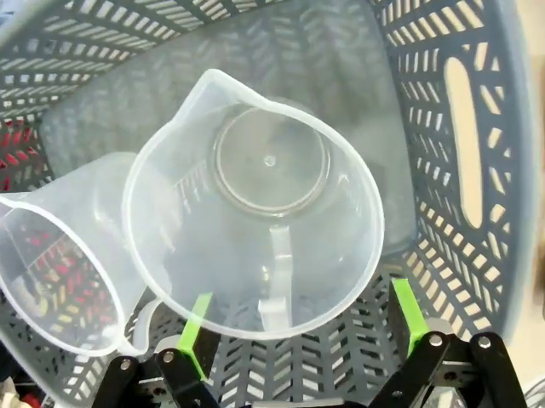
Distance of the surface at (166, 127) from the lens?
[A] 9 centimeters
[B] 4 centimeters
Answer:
A
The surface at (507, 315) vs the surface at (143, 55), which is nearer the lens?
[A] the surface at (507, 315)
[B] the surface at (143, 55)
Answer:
A
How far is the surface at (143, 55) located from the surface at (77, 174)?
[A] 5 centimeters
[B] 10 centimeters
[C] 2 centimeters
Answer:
B
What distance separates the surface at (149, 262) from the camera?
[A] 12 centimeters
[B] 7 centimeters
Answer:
A
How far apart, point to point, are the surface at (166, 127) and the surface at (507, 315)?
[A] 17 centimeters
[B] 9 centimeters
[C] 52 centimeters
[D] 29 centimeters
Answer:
A
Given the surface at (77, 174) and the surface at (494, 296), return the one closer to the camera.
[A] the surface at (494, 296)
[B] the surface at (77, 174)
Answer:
A
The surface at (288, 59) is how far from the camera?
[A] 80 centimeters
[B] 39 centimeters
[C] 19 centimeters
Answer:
C
